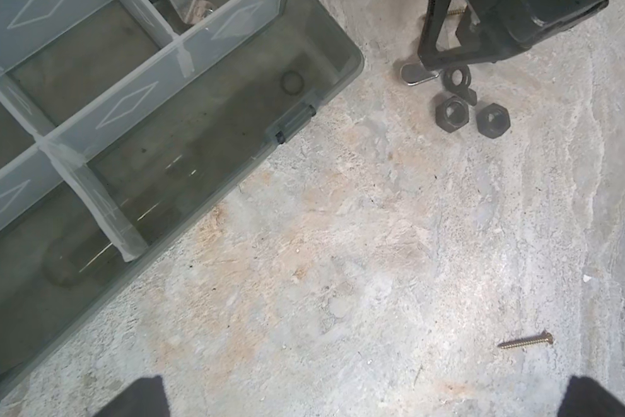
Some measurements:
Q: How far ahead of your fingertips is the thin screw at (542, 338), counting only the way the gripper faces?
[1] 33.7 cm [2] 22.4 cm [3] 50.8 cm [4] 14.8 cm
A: [4]
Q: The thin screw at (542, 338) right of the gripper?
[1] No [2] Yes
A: [2]
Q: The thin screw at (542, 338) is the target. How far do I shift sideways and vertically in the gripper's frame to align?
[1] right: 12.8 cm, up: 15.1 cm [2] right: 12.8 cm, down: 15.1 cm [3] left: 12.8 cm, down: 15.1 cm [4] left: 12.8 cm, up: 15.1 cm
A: [2]
